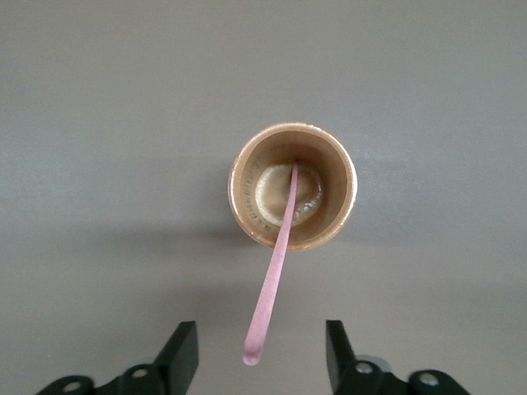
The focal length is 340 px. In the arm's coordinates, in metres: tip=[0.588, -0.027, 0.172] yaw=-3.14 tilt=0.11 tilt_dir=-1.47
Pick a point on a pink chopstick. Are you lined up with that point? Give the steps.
Pink chopstick: pixel (273, 271)
Where the gripper would land: (260, 335)
Offset right in the picture ≈ 0.006 m
Offset up in the picture ≈ 0.026 m
Picture right, in the arm's axes = (cos(yaw), sin(yaw)) = (cos(-3.14), sin(-3.14)) = (-1.000, -0.002)
Picture up, in the arm's axes = (-sin(yaw), cos(yaw)) = (0.002, -1.000)
Move = offset right × picture right + offset up × picture up = 0.006 × (-1.000, -0.002) + 0.026 × (0.002, -1.000) = (-0.006, -0.026) m
New position = tip + move = (0.588, -0.027) + (-0.006, -0.026) = (0.582, -0.053) m
Distance to move = √((-0.006)² + (-0.026)²) = 0.027 m
Lined up (within 0.02 m)? 0.027 ≥ 0.02, so no
